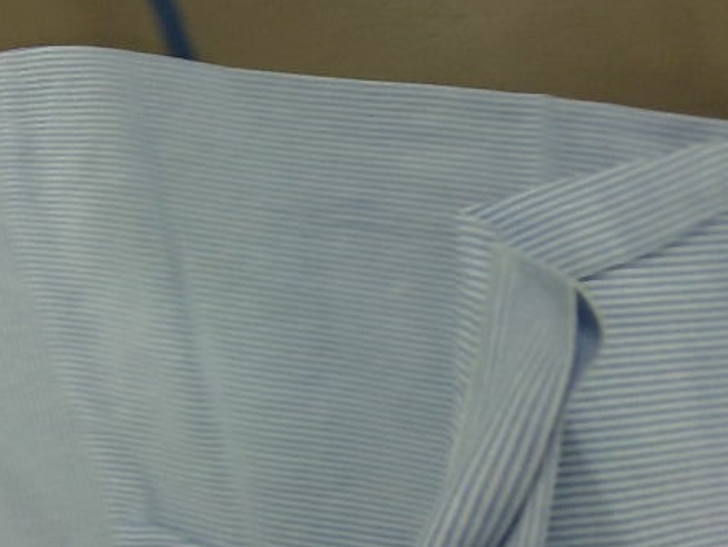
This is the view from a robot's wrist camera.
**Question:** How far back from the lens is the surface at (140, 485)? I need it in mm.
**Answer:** About 281 millimetres.

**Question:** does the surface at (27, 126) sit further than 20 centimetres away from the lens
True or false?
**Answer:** True

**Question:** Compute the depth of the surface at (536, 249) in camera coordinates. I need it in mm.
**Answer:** 220 millimetres from the camera.

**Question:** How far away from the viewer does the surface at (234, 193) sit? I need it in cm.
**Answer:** 27.2 centimetres or so.

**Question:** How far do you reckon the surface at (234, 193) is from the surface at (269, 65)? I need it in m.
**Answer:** It's about 0.048 metres.

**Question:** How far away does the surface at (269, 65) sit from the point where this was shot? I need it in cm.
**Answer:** 27.0 centimetres from the camera.

